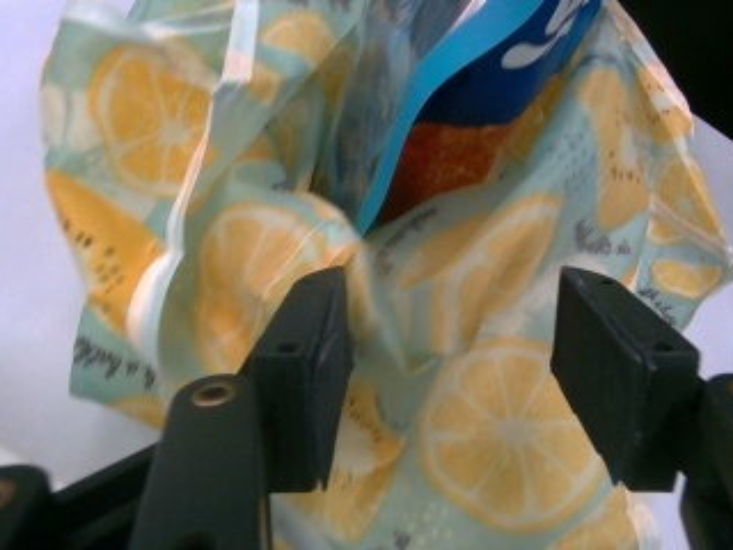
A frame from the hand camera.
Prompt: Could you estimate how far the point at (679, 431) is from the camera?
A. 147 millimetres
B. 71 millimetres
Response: B.

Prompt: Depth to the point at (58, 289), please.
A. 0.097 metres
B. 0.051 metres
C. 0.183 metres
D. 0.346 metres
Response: C.

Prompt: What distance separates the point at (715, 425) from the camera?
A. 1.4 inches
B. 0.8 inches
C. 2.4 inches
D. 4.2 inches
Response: C.

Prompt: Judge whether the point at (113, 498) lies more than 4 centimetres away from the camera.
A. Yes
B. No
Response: A.

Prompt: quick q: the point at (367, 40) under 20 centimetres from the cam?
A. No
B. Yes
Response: B.

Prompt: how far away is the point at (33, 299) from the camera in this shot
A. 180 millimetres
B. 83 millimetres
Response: A.

